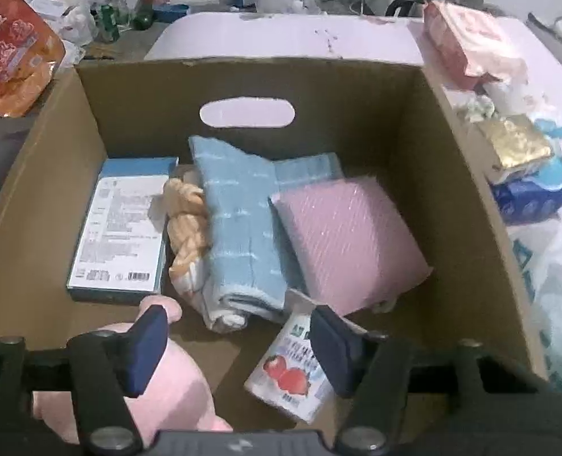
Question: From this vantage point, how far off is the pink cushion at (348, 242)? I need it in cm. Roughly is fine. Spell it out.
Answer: Twenty-nine centimetres.

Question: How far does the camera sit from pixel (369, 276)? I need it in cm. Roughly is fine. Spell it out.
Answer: Twenty-seven centimetres.

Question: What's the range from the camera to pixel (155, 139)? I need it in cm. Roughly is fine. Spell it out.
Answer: Thirty-five centimetres.

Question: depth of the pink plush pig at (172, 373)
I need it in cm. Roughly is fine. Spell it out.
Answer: Twenty-one centimetres.

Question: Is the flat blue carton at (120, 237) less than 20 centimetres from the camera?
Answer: No.

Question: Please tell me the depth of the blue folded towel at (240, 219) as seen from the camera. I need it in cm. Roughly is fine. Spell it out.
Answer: Twenty-eight centimetres.

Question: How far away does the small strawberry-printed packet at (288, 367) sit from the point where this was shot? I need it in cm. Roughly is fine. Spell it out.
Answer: Twenty-two centimetres.

